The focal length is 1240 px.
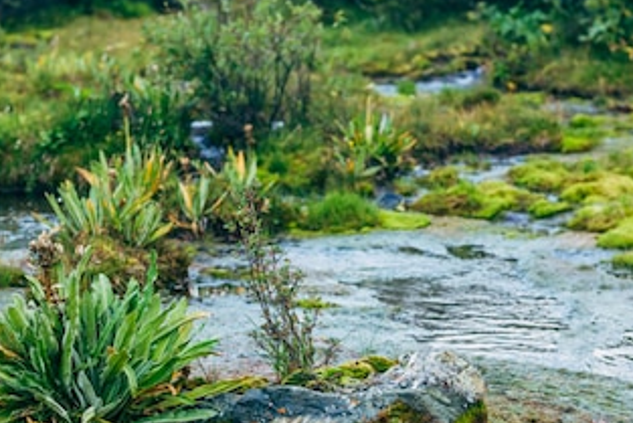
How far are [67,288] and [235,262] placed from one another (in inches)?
250

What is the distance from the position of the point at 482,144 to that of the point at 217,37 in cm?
486

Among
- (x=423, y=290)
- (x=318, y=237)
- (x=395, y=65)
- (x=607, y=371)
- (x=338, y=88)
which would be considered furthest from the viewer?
(x=395, y=65)

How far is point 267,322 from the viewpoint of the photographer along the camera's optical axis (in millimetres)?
8011

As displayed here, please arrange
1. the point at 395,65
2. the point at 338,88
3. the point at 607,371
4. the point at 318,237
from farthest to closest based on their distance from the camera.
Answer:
the point at 395,65
the point at 338,88
the point at 318,237
the point at 607,371

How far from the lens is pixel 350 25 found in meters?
32.8

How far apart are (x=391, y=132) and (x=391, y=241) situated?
381 centimetres

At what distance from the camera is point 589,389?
9.02 m

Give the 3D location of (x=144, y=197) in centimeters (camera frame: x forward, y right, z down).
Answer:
(1295, -180, -15)

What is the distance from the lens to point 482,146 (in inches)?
793

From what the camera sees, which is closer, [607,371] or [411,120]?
[607,371]

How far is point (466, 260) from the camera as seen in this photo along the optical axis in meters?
13.8

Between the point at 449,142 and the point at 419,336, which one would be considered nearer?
the point at 419,336

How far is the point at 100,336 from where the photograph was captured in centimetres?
731

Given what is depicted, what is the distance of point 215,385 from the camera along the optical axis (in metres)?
7.49

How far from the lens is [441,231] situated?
50.1 ft

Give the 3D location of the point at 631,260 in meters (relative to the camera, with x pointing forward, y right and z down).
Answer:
(13.26, 3.36, 0.52)

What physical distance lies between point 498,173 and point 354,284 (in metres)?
6.52

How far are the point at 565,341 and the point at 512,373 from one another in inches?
46.1

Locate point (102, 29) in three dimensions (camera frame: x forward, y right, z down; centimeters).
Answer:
(3388, -585, -496)

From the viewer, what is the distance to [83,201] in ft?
41.1

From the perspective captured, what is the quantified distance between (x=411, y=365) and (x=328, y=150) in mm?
10138

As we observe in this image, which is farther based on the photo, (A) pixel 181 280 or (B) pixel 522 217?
(B) pixel 522 217
